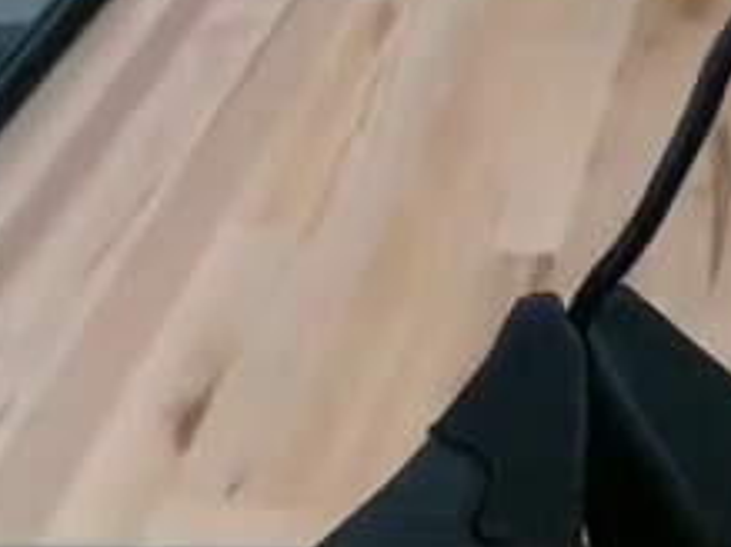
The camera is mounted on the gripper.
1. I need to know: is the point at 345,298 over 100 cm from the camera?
no
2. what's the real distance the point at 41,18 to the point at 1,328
24.8 cm
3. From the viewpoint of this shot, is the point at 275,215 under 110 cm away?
yes
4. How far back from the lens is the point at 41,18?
72.1 cm
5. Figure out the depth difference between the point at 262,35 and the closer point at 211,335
14.2 cm
